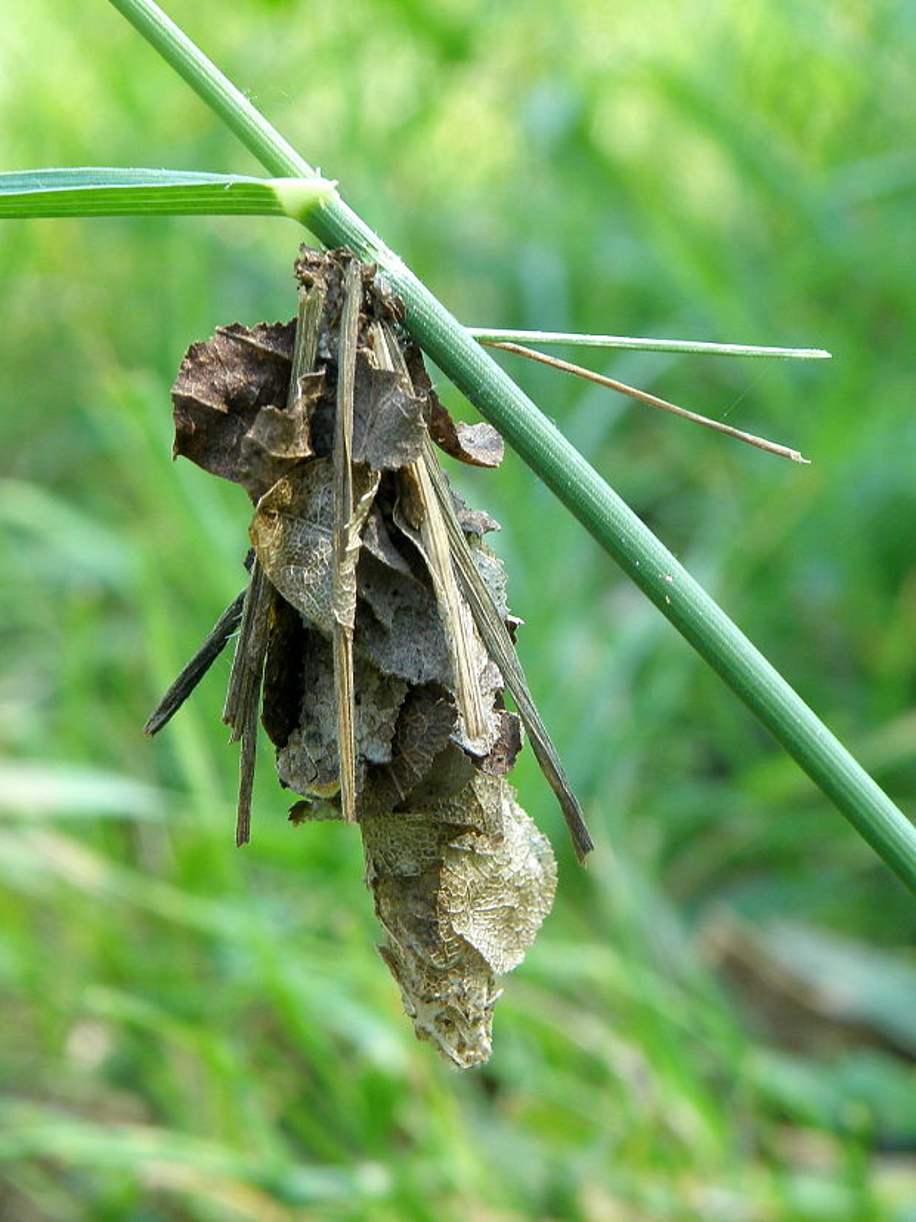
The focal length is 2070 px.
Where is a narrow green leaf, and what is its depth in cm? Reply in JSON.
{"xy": [644, 345], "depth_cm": 8.6}
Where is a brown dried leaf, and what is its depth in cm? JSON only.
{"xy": [241, 404], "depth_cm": 8.9}
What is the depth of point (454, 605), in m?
0.087
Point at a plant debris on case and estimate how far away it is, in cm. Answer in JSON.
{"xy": [377, 637], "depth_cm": 8.9}
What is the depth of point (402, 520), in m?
0.088
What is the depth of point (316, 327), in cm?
8.7
